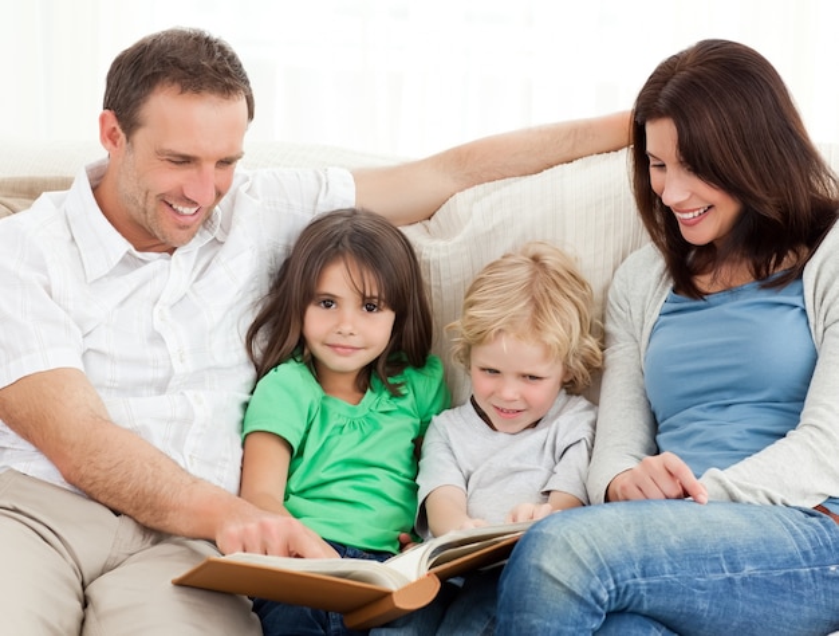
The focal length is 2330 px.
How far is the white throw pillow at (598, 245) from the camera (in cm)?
267.4
